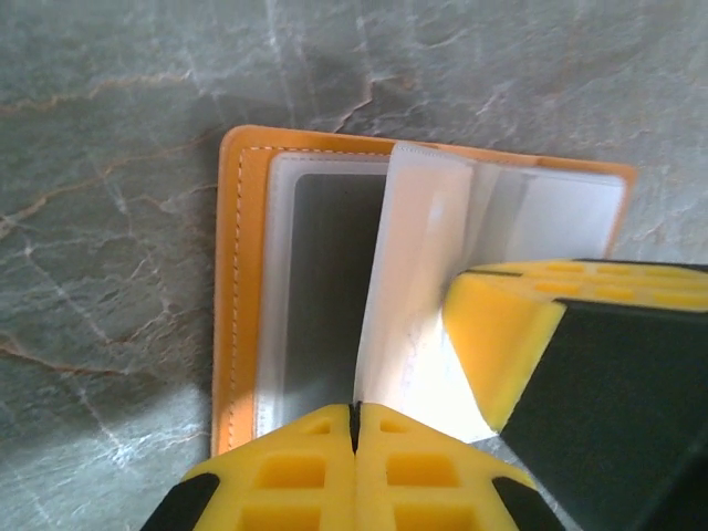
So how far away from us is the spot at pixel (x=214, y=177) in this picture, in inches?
3.4 inches
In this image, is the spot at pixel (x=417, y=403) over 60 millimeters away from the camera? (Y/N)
Y
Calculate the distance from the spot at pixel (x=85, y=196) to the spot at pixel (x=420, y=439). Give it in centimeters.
7.2 centimeters
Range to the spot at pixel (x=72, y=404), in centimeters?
8.5 centimeters
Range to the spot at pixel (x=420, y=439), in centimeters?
7.4 centimeters
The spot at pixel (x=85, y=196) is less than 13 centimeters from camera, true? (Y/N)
Y
